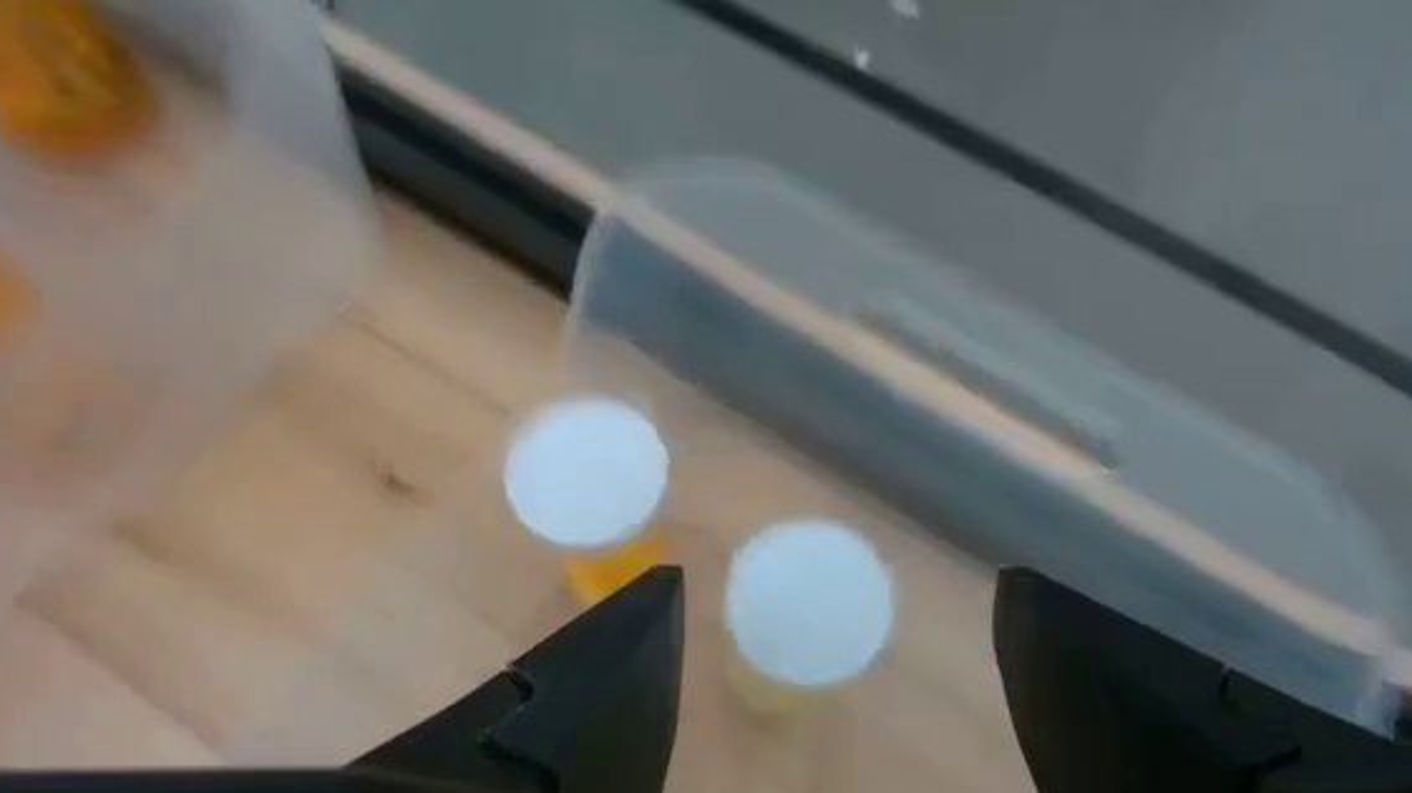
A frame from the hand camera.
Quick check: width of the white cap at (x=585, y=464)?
approx. 25 millimeters
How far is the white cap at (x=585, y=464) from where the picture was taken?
approx. 129 millimeters
